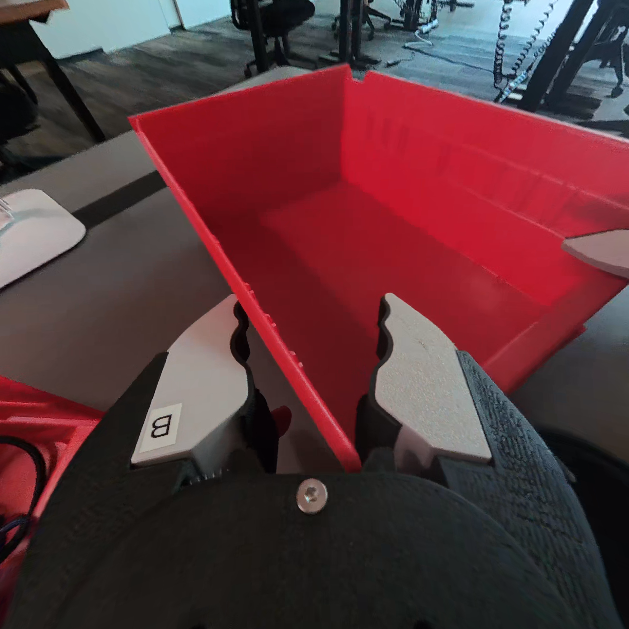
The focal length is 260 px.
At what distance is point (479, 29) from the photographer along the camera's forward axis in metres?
2.89

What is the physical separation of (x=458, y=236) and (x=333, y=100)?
18.4cm

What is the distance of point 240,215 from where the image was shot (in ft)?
0.94

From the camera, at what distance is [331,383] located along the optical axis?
184 mm

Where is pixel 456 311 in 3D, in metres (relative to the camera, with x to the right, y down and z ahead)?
(0.113, -0.002, 0.209)

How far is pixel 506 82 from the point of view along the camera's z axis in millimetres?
2035

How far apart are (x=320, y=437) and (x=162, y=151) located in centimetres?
25.5

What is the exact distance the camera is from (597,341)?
0.20 meters

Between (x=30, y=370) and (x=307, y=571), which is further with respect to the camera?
(x=30, y=370)

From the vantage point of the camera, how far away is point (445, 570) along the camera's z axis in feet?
0.13

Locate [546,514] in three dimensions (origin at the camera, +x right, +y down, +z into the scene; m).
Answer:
(0.044, 0.038, 0.050)

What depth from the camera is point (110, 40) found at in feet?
10.25

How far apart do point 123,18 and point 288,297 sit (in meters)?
5.02

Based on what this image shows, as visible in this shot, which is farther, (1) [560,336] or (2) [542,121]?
(2) [542,121]

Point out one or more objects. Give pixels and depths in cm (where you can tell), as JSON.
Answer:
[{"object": "grey table", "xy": [119, 299], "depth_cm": 24.4}, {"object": "empty red bin", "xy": [374, 258], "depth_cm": 24.5}, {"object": "black cable", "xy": [39, 466]}]

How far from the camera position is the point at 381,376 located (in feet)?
0.26

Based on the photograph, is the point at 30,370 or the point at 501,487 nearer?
the point at 501,487

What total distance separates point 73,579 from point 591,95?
3.15 meters
